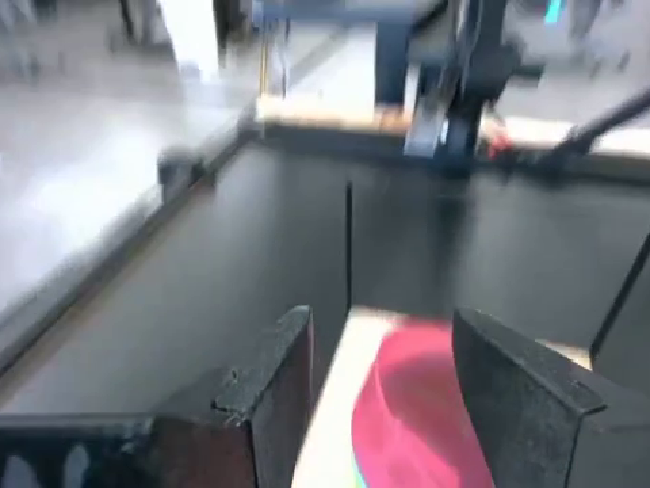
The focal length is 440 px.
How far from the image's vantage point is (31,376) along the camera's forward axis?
402 millimetres

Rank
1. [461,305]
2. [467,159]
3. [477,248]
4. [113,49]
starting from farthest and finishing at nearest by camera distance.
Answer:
1. [113,49]
2. [467,159]
3. [477,248]
4. [461,305]

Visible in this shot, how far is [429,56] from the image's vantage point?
3.394 feet

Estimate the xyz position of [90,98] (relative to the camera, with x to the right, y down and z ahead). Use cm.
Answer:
(-181.5, -112.5, 345.9)

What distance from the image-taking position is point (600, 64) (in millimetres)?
3417

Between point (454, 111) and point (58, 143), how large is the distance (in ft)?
9.742

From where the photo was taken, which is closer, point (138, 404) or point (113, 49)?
point (138, 404)

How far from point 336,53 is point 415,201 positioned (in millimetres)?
3374

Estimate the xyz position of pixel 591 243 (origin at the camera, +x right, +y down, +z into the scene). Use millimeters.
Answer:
(314, -1, 501)

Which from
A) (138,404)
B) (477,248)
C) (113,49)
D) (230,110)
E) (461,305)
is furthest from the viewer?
(113,49)

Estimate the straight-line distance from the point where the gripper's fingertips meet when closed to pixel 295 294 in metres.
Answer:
0.357

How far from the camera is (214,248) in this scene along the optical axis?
1.732ft

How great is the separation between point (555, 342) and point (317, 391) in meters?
0.225

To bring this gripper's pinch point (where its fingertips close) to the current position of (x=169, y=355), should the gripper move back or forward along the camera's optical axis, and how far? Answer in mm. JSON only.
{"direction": "forward", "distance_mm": 301}

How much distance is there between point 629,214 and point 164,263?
57.7 centimetres

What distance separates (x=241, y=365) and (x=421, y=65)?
110.4 centimetres

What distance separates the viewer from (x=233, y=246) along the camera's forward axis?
0.531 metres

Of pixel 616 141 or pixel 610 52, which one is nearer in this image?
pixel 616 141

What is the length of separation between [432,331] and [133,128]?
3.204m

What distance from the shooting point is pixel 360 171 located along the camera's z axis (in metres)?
0.653

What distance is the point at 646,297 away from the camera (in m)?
0.432

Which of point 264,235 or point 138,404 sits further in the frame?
point 264,235

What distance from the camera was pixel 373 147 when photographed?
28.47 inches

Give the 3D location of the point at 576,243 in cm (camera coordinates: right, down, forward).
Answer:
(29.6, -0.1, 50.3)

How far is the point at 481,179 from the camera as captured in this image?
24.64 inches

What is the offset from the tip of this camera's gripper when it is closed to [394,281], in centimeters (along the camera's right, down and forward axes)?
(6.0, 2.0, 36.1)

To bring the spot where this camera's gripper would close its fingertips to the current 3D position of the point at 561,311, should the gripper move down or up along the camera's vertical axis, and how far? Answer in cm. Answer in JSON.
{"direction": "down", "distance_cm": 4.7}
